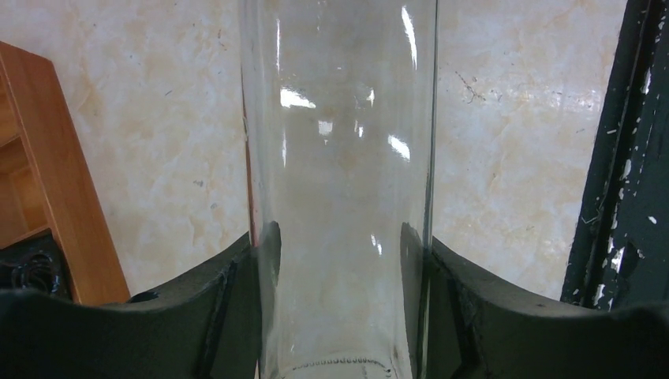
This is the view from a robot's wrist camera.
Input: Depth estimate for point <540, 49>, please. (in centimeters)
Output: 25.7 cm
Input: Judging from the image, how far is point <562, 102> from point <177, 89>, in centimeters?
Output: 32.6 cm
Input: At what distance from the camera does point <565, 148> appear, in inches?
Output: 10.0 in
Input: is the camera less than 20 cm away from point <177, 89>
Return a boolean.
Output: false
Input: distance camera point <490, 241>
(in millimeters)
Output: 262 mm
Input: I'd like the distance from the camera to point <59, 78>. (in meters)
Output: 0.342 m
